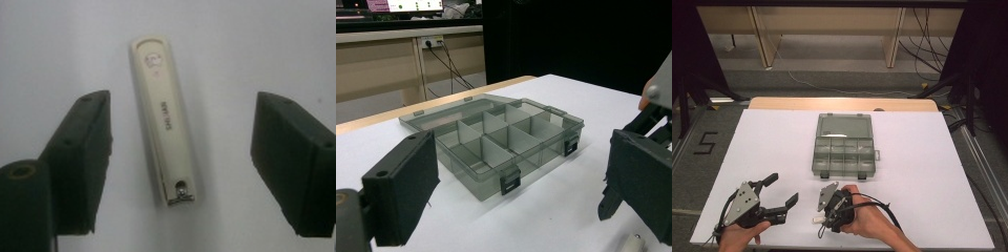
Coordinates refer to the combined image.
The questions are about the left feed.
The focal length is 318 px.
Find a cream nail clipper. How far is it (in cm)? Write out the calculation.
Location: (162, 118)
Edge pixels: (147, 38), (181, 201)
Size in pixels = sqrt((181 - 147)^2 + (201 - 38)^2) = 167 px
Real size ≈ 7.0 cm
Distance = focal length * real size / size in pixels = 318 * 7.0 / 167 = 13.3 cm
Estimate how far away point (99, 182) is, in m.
0.083
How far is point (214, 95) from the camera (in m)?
0.140
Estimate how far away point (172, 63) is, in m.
0.140
